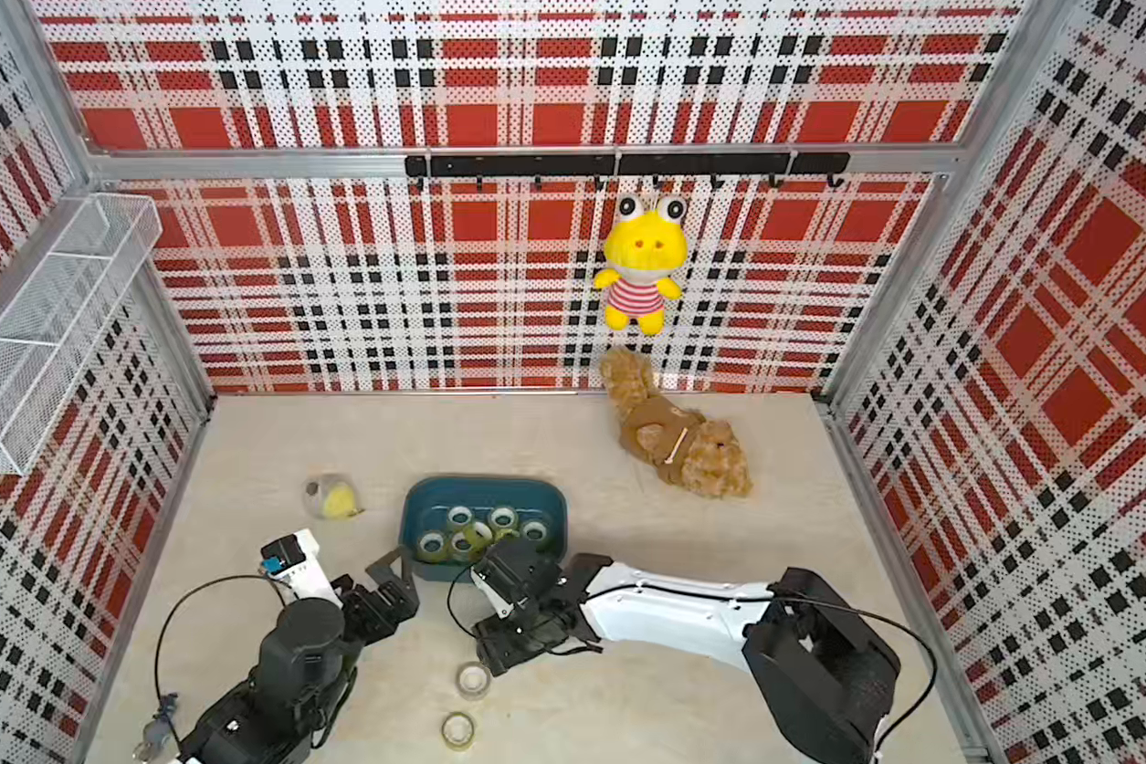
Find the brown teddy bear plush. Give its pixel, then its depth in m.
(690, 451), 1.043 m
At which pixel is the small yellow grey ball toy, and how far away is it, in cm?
(336, 497), 102.8 cm
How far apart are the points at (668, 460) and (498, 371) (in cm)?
39.5
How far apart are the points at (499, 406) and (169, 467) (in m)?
0.595
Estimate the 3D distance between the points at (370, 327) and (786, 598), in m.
0.868
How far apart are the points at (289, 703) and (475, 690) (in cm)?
36.3
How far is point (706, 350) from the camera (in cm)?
122.5
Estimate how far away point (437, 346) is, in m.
1.229
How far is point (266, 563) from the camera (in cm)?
65.2
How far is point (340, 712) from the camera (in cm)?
66.3
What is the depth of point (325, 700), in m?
0.601
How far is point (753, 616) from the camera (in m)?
0.516
